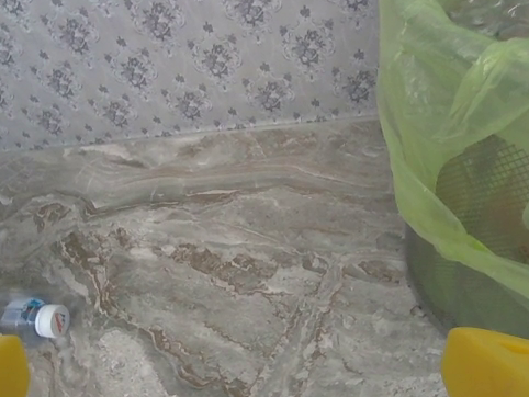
Prompt: How far forward along the tool axis does the bin at pixel 448,146 sit relative to the gripper's fingertips (inches)?
Response: about 4.2 inches

Prompt: how far left-right is the bin at pixel 448,146 relative to the hand
(Unit: inches)
Response: right by 3.7 inches

